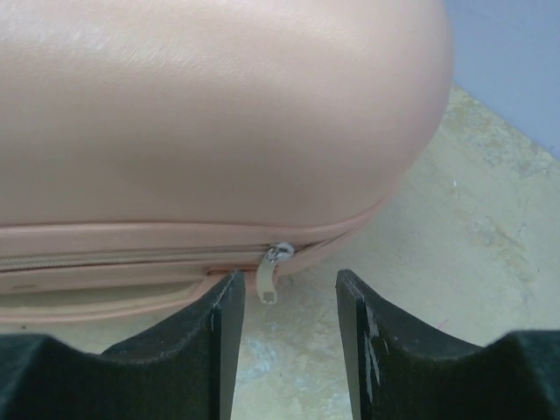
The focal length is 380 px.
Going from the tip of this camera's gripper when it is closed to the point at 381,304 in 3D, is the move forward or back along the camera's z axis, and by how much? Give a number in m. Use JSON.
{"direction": "back", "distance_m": 0.049}

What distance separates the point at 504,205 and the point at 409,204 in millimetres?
122

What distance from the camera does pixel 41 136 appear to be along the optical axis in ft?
0.414

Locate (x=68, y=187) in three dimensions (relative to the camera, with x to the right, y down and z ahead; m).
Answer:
(-0.079, -0.008, 0.146)

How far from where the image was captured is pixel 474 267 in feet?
1.224

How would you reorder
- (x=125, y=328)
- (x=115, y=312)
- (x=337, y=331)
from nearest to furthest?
1. (x=115, y=312)
2. (x=125, y=328)
3. (x=337, y=331)

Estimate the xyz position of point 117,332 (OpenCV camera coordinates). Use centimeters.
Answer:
(-12.0, 9.1, 28.5)

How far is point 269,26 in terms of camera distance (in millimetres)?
130

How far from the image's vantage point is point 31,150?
129 mm

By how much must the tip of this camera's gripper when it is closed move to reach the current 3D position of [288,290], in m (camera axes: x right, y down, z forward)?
(0.003, 0.041, 0.177)

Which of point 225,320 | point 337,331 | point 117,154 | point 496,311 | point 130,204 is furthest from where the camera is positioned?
point 496,311

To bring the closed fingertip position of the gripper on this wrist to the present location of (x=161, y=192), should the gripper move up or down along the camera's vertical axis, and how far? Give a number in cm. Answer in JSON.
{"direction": "up", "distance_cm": 3.5}

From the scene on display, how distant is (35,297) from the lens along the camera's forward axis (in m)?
0.221

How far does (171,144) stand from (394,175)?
0.098m

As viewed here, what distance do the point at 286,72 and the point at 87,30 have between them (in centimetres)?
6.4

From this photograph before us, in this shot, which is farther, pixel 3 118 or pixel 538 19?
pixel 538 19

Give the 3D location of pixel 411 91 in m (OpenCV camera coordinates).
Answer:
(0.053, -0.048, 0.151)

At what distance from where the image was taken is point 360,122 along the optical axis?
0.147 m

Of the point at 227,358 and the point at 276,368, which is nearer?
the point at 227,358

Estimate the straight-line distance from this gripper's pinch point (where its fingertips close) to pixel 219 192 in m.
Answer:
0.048

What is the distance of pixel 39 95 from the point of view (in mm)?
121

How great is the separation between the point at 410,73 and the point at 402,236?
0.246 metres

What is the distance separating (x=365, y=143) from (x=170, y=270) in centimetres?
12.8

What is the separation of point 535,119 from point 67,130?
514 millimetres

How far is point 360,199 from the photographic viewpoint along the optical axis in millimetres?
182

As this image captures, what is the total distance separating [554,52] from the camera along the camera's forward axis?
400 millimetres

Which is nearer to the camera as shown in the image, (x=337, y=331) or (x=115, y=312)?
(x=115, y=312)
